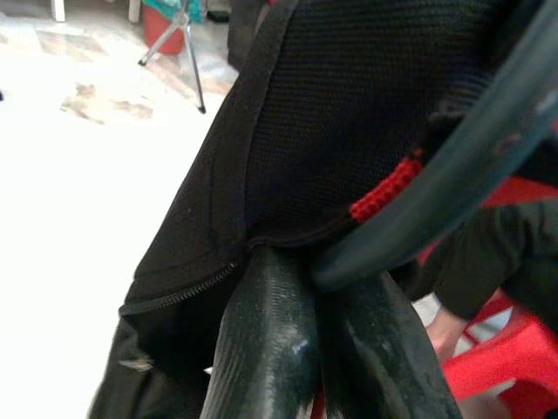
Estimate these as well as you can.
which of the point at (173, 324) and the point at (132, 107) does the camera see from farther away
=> The point at (132, 107).
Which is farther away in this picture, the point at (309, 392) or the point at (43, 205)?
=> The point at (43, 205).
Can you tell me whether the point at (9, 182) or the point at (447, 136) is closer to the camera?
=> The point at (447, 136).
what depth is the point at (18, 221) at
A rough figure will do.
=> ~82 centimeters.
